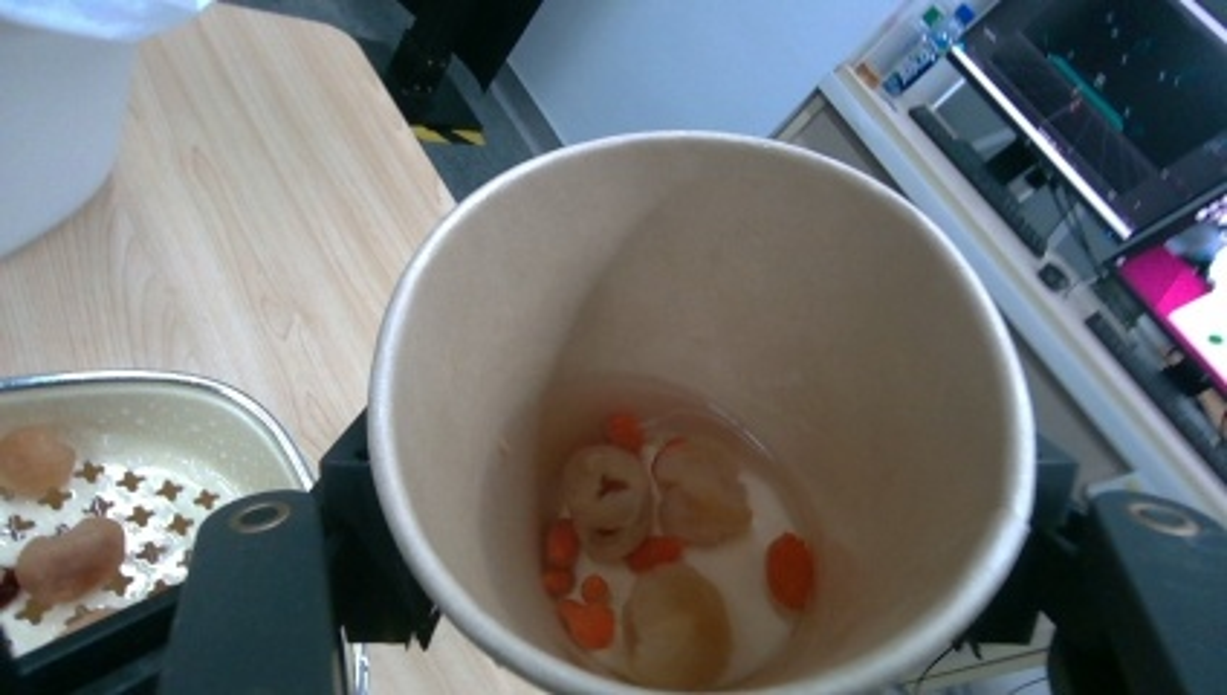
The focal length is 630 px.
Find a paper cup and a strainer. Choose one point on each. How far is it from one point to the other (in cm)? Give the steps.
Paper cup: pixel (811, 291), depth: about 9.7 cm
Strainer: pixel (91, 447), depth: about 20.1 cm
Difference in the image plane: about 20.2 cm
Depth difference = 20.1 - 9.7 = 10.4 cm
Distance = sqrt(difference in the image plane^2 + depth difference^2) = sqrt(20.2^2 + 10.4^2) = 22.7 cm
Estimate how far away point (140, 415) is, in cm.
20.3
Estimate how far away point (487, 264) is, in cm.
8.6
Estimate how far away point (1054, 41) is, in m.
1.389
